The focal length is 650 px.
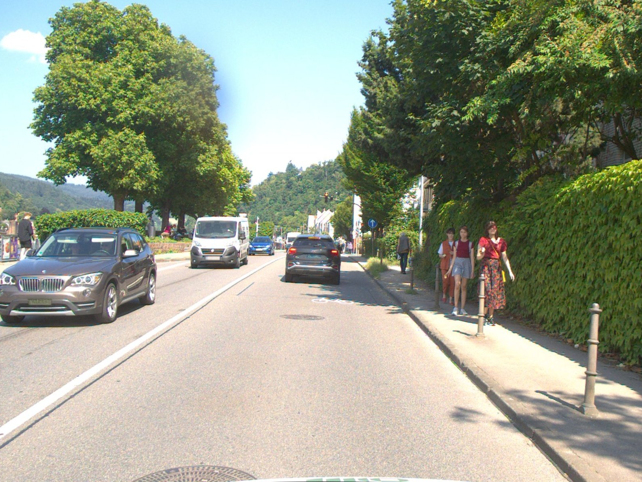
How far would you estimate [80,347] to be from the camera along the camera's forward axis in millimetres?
8452

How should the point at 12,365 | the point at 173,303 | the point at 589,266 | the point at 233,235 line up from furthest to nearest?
the point at 233,235, the point at 173,303, the point at 589,266, the point at 12,365

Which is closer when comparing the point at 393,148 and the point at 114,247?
the point at 114,247

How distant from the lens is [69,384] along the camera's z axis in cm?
628

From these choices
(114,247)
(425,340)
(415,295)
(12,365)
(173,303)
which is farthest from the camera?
(415,295)

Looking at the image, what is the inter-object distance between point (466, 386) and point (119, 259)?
700cm

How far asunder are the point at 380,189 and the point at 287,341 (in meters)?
29.1

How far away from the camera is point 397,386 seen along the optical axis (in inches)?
263

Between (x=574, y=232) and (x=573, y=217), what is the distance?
0.78 ft

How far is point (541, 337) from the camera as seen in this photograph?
9.40 m

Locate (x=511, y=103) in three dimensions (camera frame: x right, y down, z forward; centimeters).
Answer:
(333, -229, 1128)

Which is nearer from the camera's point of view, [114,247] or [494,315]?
[494,315]

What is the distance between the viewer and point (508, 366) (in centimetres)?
713

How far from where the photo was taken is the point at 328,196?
60163mm

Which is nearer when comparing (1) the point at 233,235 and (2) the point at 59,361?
(2) the point at 59,361

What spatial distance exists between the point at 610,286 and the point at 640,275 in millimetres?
825

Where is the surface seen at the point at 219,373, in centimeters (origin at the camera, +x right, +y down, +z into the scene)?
(-108, 134, 689)

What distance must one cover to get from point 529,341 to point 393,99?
10.4m

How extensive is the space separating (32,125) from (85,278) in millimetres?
39233

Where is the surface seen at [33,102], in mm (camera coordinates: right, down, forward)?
(-19132, -8753, 43101)

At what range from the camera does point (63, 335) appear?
30.4 feet

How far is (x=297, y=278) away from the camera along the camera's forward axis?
22.0m

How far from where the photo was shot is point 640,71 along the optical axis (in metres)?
8.88
